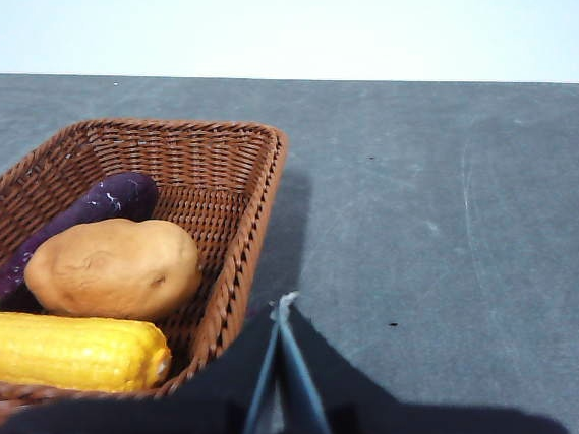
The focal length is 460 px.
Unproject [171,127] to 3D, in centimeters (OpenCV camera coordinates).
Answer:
(-10.0, -7.6, 39.1)

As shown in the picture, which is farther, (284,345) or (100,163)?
(100,163)

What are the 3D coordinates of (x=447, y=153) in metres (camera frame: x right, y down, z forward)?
(0.171, -0.068, 0.502)

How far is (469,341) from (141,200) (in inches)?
9.59

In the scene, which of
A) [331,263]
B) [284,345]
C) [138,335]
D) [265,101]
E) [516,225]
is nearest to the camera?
[284,345]

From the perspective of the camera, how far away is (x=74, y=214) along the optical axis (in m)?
0.298

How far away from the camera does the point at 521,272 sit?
338mm

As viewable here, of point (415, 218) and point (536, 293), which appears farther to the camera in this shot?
point (415, 218)

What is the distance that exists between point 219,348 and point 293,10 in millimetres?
582

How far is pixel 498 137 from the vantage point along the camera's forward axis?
1.755 ft

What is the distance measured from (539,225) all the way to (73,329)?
0.359 m

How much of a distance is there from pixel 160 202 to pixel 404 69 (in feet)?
1.509

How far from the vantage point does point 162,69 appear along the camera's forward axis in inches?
28.18

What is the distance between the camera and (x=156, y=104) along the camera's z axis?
0.630 meters

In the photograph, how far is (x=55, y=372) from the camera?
0.199 meters

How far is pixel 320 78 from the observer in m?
0.709

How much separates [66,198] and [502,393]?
0.332 metres

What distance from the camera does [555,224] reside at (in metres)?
0.390

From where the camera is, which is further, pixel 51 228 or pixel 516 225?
pixel 516 225

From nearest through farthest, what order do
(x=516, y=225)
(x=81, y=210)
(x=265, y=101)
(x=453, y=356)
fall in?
(x=453, y=356) → (x=81, y=210) → (x=516, y=225) → (x=265, y=101)

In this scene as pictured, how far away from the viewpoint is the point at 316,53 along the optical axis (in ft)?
2.258

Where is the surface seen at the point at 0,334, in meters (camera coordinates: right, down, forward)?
(-0.134, 0.055, 0.212)
